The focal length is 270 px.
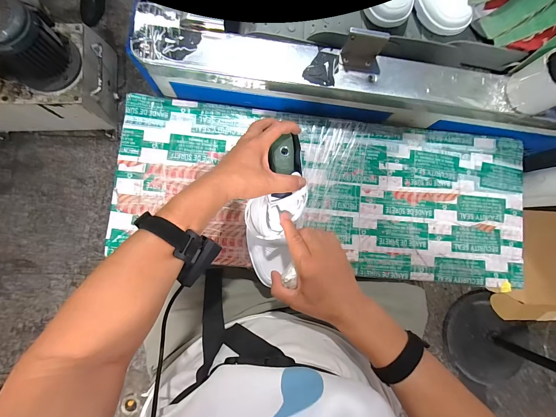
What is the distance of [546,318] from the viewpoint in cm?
74.7

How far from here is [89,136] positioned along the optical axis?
121.2cm

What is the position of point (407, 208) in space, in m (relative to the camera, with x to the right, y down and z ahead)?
(0.266, 0.000, 0.551)

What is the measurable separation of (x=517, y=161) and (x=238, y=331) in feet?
2.191

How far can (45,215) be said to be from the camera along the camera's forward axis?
45.33 inches

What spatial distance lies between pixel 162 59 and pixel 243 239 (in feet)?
1.144

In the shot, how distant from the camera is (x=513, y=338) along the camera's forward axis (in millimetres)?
1230

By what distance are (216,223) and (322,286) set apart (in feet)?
0.831

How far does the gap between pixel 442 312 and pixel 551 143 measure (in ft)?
2.919

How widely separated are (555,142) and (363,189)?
17.89 inches

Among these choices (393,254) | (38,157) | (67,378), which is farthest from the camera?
(38,157)

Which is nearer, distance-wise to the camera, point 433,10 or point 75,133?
point 433,10

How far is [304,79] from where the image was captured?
0.487 meters

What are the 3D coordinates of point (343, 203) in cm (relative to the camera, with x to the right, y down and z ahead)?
(13.3, -0.9, 54.4)

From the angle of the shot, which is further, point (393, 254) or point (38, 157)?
point (38, 157)

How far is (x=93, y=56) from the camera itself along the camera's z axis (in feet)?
3.350

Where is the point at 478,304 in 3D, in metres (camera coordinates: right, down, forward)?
(0.928, 0.442, 1.240)

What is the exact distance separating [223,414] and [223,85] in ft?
1.610

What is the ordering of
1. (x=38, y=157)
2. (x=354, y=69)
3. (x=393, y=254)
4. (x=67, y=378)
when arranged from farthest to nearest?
1. (x=38, y=157)
2. (x=393, y=254)
3. (x=354, y=69)
4. (x=67, y=378)

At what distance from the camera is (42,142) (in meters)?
1.185

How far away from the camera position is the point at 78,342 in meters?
0.234

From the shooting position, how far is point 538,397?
4.053 ft
